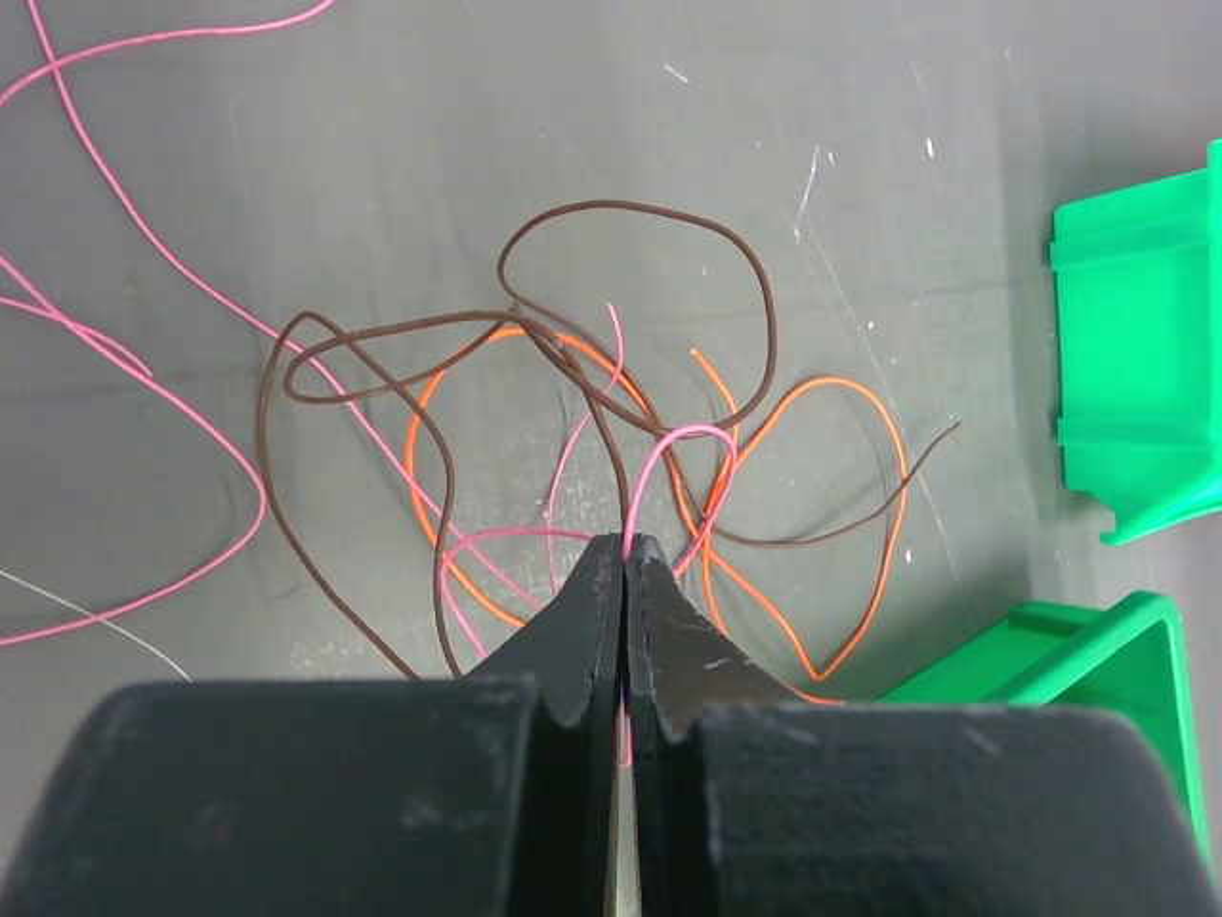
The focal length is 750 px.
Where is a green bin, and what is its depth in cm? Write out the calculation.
Pixel: (1135, 249)
Opposite edges: (1136, 186), (1136, 537)
Size in the image = 537 - 186 = 351 px
True size ≈ 16.6 cm
Depth = focal length × true size / size in the image = 750 × 16.6 / 351 = 35.5 cm
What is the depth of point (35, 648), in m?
0.192
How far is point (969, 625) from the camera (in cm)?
36.3
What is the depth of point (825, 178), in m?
0.309
